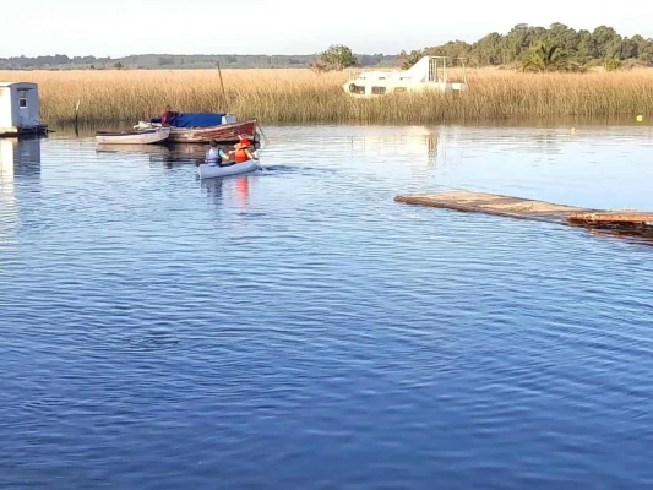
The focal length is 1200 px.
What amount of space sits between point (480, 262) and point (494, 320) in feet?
13.9

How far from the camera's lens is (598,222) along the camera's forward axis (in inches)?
941

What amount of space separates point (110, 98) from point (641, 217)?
41144mm

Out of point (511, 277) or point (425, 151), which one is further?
point (425, 151)

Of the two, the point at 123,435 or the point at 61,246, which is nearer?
the point at 123,435

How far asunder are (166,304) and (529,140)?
105 ft

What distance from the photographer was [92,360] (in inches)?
547

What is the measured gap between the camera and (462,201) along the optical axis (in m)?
26.9

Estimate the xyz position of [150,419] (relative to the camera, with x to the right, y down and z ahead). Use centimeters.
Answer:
(-174, 172, 1183)

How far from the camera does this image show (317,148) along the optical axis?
4422 cm

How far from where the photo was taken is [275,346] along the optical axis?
14591mm

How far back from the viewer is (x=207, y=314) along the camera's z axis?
1625cm

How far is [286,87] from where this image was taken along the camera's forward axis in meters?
62.0

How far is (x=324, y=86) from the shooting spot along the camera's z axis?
64.7 m

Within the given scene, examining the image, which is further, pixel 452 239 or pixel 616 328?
pixel 452 239

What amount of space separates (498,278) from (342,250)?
3.70 metres

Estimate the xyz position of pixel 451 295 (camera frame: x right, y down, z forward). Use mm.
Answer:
(1812, 737, 17409)

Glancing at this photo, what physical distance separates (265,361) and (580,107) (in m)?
49.8

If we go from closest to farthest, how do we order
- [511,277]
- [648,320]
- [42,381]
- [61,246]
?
[42,381] < [648,320] < [511,277] < [61,246]

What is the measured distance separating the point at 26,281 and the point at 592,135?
3440cm

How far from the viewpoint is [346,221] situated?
25.5 meters

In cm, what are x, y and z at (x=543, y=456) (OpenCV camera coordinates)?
(196, 191, 1084)

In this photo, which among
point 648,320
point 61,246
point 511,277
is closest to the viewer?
point 648,320
